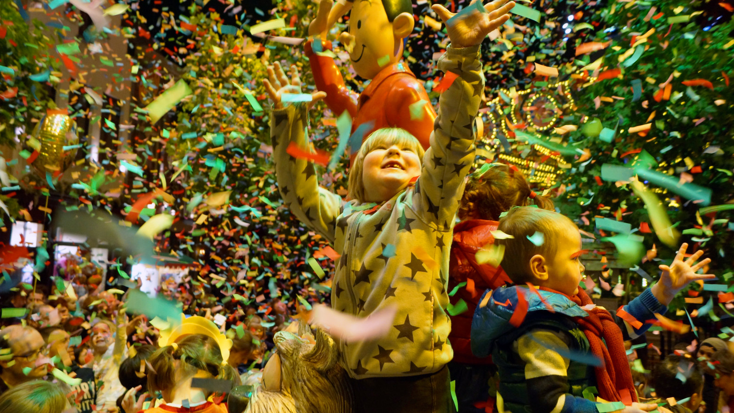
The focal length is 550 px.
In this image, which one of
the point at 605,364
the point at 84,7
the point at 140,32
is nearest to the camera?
the point at 605,364

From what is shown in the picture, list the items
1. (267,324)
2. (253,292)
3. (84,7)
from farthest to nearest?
(253,292)
(267,324)
(84,7)

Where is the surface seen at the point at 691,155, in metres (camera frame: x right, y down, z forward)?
(3.89, -0.61, 6.63)

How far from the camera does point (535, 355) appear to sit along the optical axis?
171cm

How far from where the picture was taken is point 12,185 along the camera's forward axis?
26.1ft

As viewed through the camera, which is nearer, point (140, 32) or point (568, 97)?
point (140, 32)

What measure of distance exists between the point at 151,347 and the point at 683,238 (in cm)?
625

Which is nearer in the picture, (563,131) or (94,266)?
(563,131)

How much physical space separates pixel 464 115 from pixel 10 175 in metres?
8.05

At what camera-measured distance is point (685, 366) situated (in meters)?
3.83

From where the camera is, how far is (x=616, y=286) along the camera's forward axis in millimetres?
3912

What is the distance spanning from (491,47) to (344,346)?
250 centimetres

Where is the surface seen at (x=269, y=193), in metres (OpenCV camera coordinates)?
(-1.52, -0.20, 8.57)

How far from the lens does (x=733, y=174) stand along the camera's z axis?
19.8ft

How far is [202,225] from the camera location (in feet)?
33.0

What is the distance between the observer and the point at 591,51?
359 centimetres

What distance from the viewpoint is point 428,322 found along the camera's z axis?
1764 mm

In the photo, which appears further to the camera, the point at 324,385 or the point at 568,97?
the point at 568,97

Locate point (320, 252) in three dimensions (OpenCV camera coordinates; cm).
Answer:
(-21, 21, 255)

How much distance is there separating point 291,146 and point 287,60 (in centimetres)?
756

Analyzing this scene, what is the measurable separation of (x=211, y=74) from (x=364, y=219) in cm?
884

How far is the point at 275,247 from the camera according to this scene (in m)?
8.53

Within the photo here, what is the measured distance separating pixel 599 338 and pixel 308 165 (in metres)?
1.28
